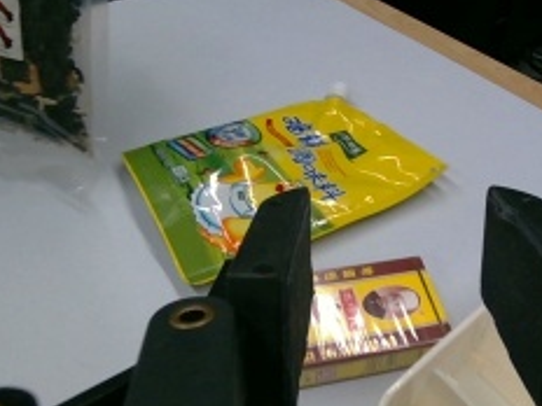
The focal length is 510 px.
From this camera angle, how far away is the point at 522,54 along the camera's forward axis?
1784mm

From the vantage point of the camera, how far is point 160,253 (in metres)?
0.34

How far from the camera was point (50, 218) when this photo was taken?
37.0 centimetres

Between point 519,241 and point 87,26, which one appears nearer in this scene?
point 519,241

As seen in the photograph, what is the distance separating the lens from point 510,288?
82 mm

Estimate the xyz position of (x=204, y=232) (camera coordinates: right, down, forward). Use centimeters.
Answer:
(-4.0, 1.8, 33.1)

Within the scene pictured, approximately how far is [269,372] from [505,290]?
0.04 metres

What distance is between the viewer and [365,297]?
0.28 meters

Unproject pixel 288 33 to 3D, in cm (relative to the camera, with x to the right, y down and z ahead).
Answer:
(2.0, -18.5, 55.6)

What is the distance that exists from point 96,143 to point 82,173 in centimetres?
2.8

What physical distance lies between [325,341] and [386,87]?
291 millimetres

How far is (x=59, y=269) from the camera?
1.111ft

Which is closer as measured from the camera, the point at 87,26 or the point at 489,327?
the point at 489,327

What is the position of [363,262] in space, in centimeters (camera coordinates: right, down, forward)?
(6.1, 3.9, 33.0)

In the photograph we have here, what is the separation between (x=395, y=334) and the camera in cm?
26.4

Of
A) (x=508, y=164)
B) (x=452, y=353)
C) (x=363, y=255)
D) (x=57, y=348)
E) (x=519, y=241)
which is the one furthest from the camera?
(x=508, y=164)

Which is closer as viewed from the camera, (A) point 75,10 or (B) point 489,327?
(B) point 489,327

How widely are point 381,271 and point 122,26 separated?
1.366ft

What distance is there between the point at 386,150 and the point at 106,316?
22.9 centimetres

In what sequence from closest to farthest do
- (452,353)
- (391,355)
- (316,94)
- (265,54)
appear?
1. (452,353)
2. (391,355)
3. (316,94)
4. (265,54)

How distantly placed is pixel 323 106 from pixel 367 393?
0.25m

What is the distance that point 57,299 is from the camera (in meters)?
0.32

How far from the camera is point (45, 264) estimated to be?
0.34 meters
